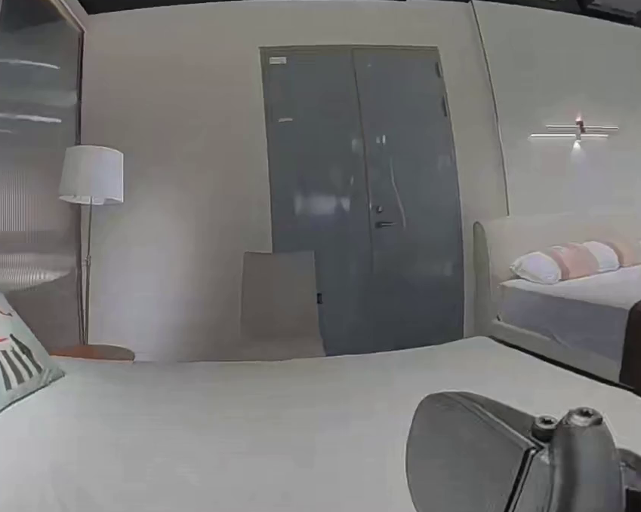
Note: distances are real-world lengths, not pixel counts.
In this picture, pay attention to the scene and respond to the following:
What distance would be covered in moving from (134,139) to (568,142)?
364.8cm

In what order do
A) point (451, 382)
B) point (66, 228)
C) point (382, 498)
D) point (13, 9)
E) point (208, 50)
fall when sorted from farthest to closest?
point (208, 50) → point (66, 228) → point (13, 9) → point (451, 382) → point (382, 498)

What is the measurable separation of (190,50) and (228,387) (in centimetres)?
263.9

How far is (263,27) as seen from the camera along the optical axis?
2938mm

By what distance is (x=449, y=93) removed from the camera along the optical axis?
127.04 inches

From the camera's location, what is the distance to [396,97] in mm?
3145

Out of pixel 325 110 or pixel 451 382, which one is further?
pixel 325 110

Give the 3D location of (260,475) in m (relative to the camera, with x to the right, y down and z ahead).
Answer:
(-0.082, 0.389, 0.700)

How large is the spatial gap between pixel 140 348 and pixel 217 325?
0.580 m

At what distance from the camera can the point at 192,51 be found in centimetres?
284.8

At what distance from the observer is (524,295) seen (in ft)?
8.926

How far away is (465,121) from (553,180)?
96.8cm

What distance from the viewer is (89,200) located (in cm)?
212.6

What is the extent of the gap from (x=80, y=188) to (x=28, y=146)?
0.413 metres

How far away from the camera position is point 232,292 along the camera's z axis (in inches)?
116.37

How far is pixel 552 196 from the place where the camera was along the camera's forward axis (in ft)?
11.144

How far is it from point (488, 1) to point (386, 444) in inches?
151.60

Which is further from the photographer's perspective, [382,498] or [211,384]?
[211,384]

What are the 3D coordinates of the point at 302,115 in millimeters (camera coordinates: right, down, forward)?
(-106, -1012, 3018)

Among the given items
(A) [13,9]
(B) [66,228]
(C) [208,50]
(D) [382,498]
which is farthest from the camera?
(C) [208,50]

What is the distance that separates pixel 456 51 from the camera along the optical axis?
323.4 cm

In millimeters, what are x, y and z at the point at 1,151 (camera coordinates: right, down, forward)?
(-1530, -482, 1626)
